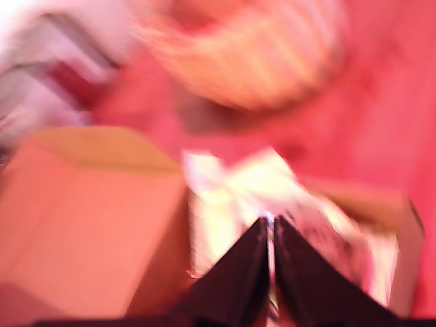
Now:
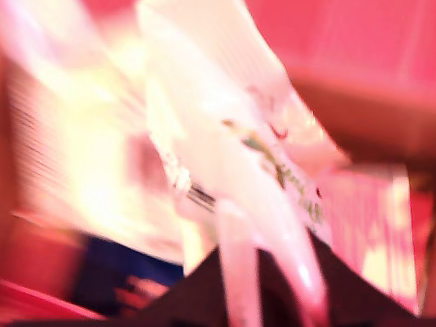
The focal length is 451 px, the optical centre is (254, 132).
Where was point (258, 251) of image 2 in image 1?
moved
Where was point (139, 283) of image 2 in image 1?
hidden
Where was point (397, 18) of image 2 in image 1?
[400, 158]
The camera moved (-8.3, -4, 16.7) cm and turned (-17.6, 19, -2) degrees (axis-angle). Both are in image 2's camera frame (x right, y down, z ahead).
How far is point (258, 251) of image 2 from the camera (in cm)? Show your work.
Match in image 1: it moved, so can't triangulate
Estimated depth: about 9.2 cm
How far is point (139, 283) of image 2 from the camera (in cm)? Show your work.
Match in image 1: hidden, so can't triangulate
Estimated depth: about 21.7 cm
